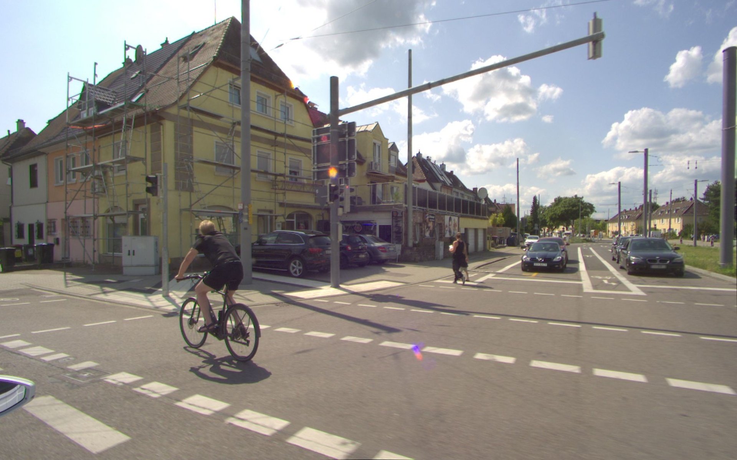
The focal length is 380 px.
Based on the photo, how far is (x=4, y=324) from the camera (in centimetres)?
676

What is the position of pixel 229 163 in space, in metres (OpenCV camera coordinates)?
(-6.57, -3.31, 17.75)

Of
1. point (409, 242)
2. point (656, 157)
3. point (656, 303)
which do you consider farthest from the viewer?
point (656, 157)

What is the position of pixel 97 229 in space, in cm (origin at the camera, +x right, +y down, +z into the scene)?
(-1331, -38, 1849)

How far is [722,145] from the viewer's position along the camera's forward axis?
15015mm

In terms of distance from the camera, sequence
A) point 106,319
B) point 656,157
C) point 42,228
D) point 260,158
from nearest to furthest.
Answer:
point 106,319 → point 260,158 → point 42,228 → point 656,157

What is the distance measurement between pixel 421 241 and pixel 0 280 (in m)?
18.8

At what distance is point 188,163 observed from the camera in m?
16.0

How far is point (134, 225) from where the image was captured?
16561 mm

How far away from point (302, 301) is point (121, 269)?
9.99 meters

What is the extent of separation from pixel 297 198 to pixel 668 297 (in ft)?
55.7

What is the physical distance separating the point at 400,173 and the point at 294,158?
12298mm

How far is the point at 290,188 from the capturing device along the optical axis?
2090cm

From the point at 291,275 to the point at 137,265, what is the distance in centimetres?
573

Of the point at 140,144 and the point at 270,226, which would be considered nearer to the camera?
the point at 140,144

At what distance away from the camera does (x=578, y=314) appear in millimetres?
7829

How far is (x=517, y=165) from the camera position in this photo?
177 ft

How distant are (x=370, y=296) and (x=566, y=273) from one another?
10515mm

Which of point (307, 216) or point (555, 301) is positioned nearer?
point (555, 301)

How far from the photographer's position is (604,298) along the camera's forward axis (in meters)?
9.99

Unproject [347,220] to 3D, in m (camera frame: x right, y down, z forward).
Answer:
(-1.35, -0.96, 23.27)

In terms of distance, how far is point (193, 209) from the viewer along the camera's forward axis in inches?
596

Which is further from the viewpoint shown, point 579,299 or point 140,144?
point 140,144
